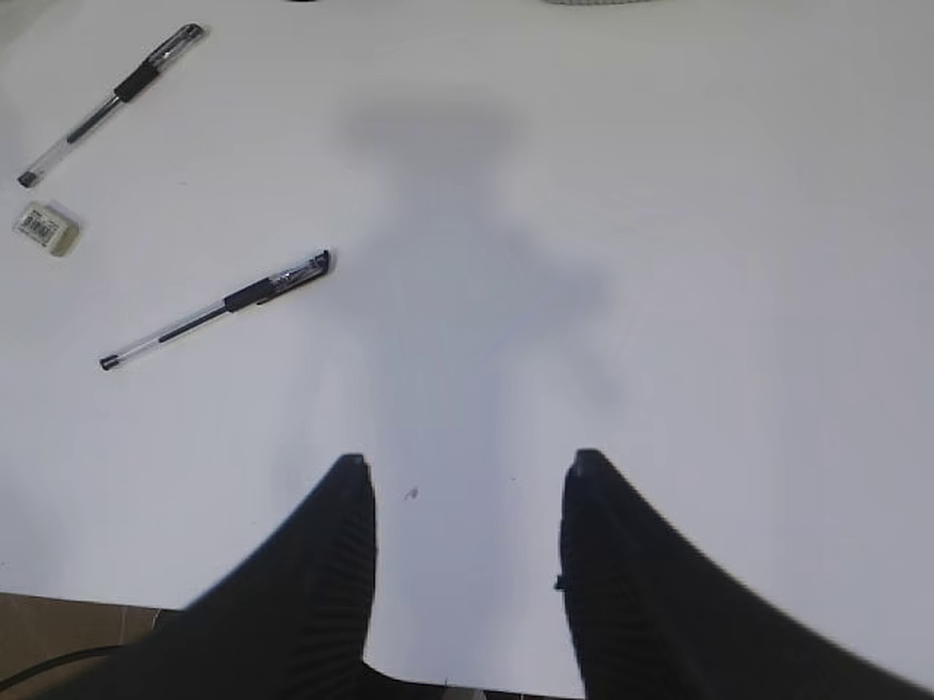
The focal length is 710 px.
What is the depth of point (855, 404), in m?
0.379
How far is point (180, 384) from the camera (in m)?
0.429
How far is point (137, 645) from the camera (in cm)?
6.8
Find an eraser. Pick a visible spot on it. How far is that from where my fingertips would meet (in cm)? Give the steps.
Where the fingertips would meet: at (462, 472), depth ≈ 12.1 cm
Eraser: at (45, 228), depth ≈ 44.5 cm
Ahead = object depth - fingertip depth = 44.5 - 12.1 = 32.4 cm
Right of the fingertips ≈ -26.0 cm
Down from the fingertips ≈ -8.3 cm
Distance = sqrt(ahead^2 + right^2 + down^2) = sqrt(32.4^2 + (-26.0)^2 + (-8.3)^2) = 42.4 cm
